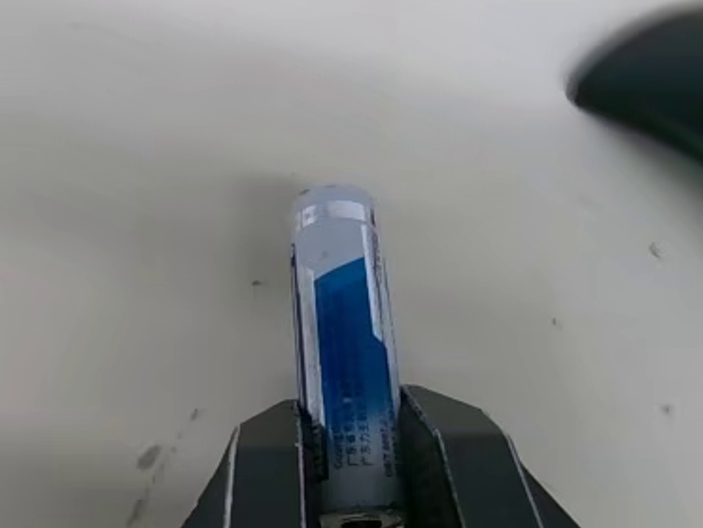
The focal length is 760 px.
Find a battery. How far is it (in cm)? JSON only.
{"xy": [348, 388], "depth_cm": 9.3}
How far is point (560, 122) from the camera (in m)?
0.154
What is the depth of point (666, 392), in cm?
12.5
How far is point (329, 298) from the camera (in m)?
0.100
